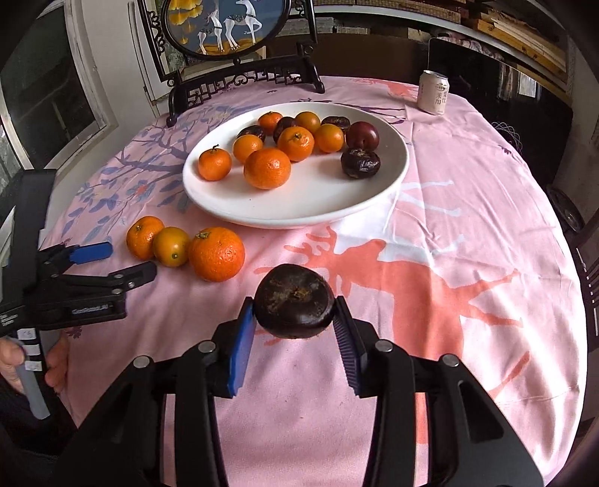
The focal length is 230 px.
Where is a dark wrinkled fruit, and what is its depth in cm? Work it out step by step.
Position in the image: (294, 300)
Endpoints: (253, 298), (333, 304)
Apparent size = sqrt((333 - 253)**2 + (304 - 298)**2) = 80 px
Actual size ~ 4.0 cm
Distance from the camera = focal length * actual size / apparent size = 230 * 4.0 / 80 = 11.5 cm
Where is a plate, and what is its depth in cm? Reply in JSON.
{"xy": [317, 195], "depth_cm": 21.9}
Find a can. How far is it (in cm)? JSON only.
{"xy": [433, 90], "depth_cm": 31.5}
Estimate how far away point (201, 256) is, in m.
0.156
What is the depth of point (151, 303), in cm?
17.0
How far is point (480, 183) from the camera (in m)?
0.215
